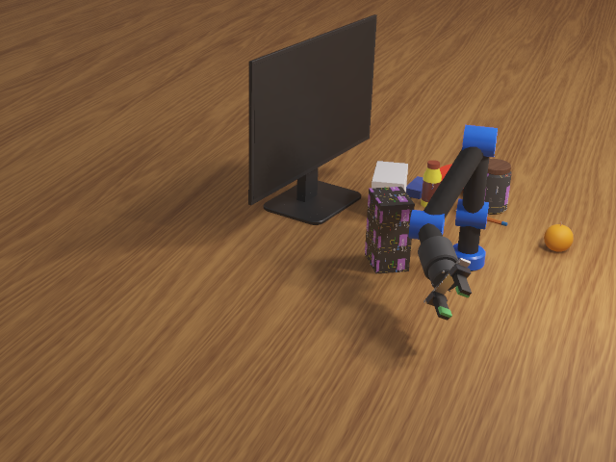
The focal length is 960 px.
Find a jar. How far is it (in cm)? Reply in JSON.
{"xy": [498, 186], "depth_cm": 231.0}
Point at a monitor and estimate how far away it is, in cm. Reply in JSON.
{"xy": [309, 119], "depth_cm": 225.1}
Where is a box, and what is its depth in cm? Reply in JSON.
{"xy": [388, 229], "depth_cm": 201.6}
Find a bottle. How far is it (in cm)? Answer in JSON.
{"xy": [430, 181], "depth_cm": 234.1}
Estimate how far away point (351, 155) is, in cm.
267.6
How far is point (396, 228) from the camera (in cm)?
201.9
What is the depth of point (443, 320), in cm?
189.3
